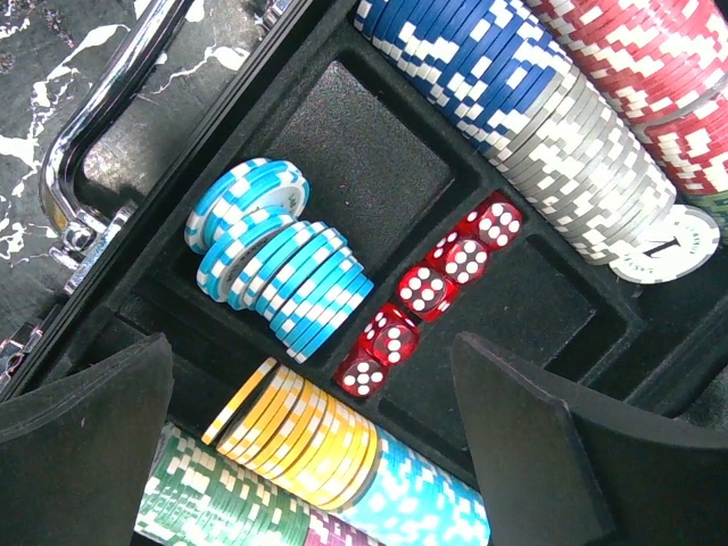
Need depth of pixel (402, 47) from the camera. Report lengths in mm.
149 mm
camera to pixel (156, 74) distance pls
Report lengths in mm.
165 mm
How far is it from pixel (586, 358) over to pixel (9, 513) in mm?
220 mm
From the camera's point of view, is pixel (586, 358) or pixel (19, 225) farther away?
pixel (586, 358)
